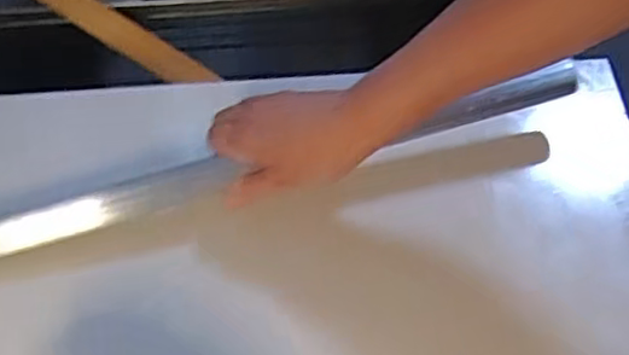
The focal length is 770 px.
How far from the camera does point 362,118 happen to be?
1.713 feet

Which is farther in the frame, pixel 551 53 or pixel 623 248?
pixel 623 248

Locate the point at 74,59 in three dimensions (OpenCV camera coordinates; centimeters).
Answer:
(-33.9, -16.6, 105.8)

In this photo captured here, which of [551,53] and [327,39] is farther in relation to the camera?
[327,39]

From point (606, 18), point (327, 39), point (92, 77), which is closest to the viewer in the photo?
point (606, 18)

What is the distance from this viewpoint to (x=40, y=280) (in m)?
0.577

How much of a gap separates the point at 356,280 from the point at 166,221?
0.152 metres

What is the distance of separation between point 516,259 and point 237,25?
0.459 metres

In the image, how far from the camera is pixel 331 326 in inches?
22.38

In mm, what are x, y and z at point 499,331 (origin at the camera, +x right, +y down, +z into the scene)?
(130, 108, 561)

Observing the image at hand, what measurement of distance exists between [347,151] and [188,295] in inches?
6.48

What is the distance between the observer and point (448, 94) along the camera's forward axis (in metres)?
0.499

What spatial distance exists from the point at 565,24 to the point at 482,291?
0.696 ft

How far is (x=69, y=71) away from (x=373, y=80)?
0.672 meters

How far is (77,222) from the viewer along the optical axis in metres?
0.579

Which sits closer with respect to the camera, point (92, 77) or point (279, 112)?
point (279, 112)

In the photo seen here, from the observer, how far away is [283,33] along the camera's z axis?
2.982 ft

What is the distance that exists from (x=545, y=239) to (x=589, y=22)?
19.5 centimetres

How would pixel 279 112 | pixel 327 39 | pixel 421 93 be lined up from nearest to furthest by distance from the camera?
pixel 421 93 < pixel 279 112 < pixel 327 39

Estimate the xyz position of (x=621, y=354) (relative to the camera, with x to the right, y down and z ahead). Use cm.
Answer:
(20.5, 11.8, 53.9)

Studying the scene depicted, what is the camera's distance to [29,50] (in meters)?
1.021

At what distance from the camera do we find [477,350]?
1.821 ft

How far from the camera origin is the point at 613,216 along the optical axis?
59.4 cm
